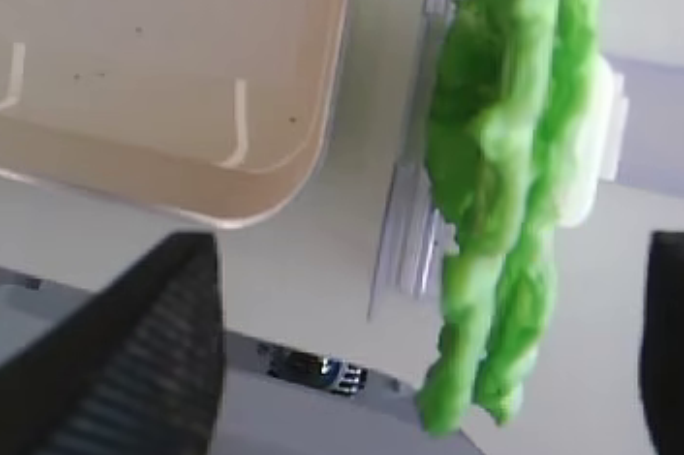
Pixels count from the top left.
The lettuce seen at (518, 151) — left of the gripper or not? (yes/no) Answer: no
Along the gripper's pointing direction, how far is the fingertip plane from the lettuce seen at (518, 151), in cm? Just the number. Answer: 2.2
